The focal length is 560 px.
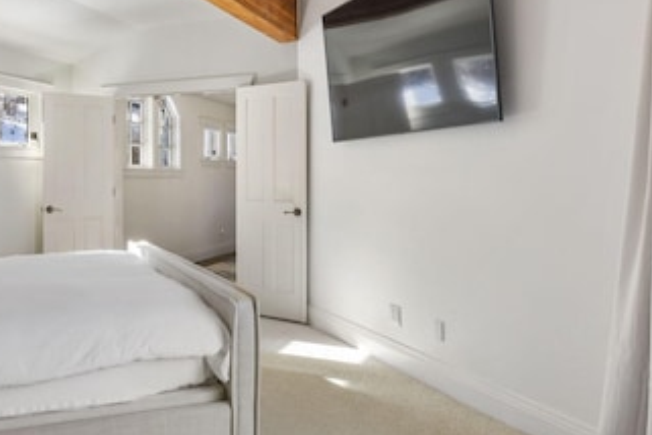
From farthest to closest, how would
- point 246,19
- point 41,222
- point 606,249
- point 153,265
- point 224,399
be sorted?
1. point 41,222
2. point 246,19
3. point 153,265
4. point 606,249
5. point 224,399

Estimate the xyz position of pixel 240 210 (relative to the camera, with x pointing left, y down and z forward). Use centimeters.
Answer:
(75, -6, 471)

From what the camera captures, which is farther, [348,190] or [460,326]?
[348,190]

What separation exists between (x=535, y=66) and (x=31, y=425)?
8.04 feet

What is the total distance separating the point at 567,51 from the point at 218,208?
228 inches

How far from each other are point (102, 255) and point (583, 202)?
236 centimetres

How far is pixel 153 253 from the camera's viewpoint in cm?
296

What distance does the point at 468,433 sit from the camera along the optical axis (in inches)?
105

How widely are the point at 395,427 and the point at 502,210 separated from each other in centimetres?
111

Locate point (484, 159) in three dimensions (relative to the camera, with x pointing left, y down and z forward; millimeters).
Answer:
(-736, -287, 2882)

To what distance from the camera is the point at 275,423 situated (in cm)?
259

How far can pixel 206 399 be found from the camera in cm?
195

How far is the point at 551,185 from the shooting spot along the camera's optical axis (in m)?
2.59

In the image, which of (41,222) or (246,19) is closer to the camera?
(246,19)

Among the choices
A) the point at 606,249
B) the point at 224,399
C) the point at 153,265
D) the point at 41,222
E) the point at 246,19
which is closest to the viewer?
the point at 224,399

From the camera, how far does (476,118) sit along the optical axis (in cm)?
282

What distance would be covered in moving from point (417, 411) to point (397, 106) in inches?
64.3

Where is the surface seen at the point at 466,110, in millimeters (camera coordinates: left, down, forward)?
(-653, -525, 2871)

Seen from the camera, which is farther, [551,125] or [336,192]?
[336,192]

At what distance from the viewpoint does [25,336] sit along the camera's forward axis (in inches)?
65.3

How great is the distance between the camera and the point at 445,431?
105 inches

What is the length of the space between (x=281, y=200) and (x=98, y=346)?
283 cm

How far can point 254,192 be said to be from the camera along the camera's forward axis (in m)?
4.62
